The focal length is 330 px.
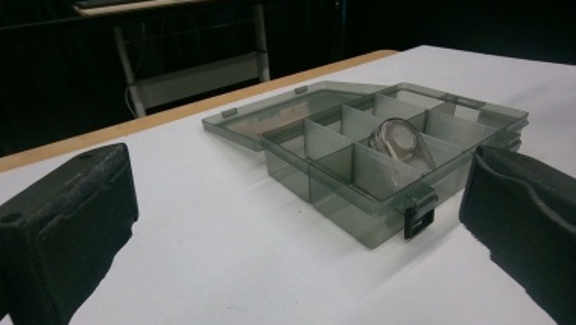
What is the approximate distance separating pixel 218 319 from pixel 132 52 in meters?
1.59

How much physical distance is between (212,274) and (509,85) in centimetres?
48.2

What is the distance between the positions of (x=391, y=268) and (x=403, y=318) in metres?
0.04

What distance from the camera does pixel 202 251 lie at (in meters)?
0.23

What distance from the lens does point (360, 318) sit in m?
0.18

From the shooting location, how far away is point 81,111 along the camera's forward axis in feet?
4.67

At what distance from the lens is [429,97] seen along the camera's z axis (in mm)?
353

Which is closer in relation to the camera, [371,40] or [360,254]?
[360,254]

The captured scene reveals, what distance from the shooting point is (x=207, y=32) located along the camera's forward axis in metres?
1.61

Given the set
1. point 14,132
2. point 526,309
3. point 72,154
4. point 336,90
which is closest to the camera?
point 526,309

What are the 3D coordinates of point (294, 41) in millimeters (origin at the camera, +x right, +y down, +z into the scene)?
(31, -651, 1793)

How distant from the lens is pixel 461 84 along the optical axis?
1.602 ft

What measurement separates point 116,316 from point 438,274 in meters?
0.19

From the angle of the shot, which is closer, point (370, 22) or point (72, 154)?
point (72, 154)

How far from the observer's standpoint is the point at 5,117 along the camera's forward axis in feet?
3.88

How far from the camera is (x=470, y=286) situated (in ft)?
0.64

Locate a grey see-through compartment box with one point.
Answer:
(347, 149)

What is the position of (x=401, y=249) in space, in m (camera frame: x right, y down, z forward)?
(0.076, 0.058, 0.221)
